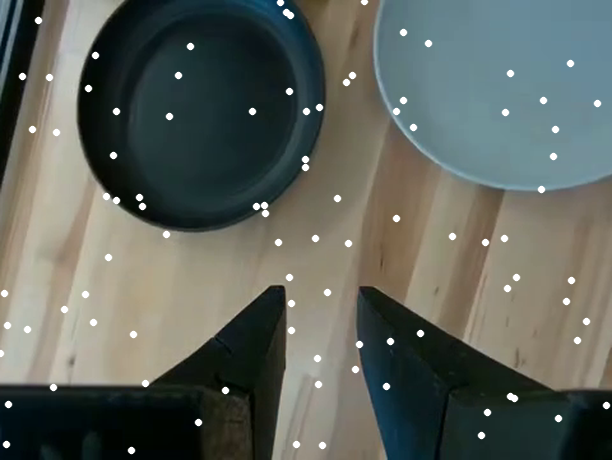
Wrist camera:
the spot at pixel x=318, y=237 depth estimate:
31.0cm
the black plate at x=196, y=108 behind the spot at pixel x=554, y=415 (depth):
28.2cm
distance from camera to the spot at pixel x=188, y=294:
32.6cm
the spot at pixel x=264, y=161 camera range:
30.9cm
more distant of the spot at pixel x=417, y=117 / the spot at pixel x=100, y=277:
the spot at pixel x=100, y=277
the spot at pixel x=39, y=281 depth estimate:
34.9cm
